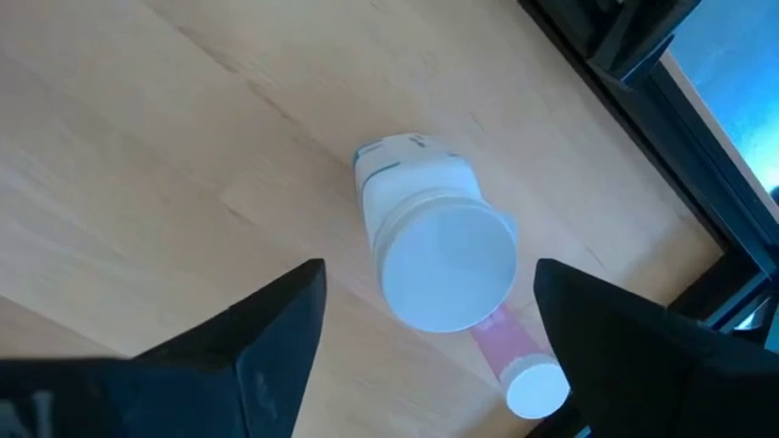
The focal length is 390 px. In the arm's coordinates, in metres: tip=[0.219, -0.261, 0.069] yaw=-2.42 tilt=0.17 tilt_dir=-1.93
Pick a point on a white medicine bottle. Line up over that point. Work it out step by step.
White medicine bottle: pixel (425, 231)
Spot straight below the gripper: (425, 282)
Gap right in the picture ~ -0.001 m
Gap up in the picture ~ 0.016 m
Picture right, in the arm's axes = (cos(yaw), sin(yaw)) = (cos(-2.42), sin(-2.42)) = (-0.751, -0.661)
Picture up, in the arm's axes = (-sin(yaw), cos(yaw)) = (0.661, -0.751)
Move = gap right * picture right + gap up * picture up = -0.001 * (-0.751, -0.661) + 0.016 * (0.661, -0.751) = (0.011, -0.011) m
Goal = tip + move = (0.219, -0.261) + (0.011, -0.011) = (0.230, -0.272) m
Length of the move = sqrt(0.011**2 + (-0.011)**2) = 0.016 m
Lined up before the move (within 0.02 m)? 0.016 < 0.02, so yes
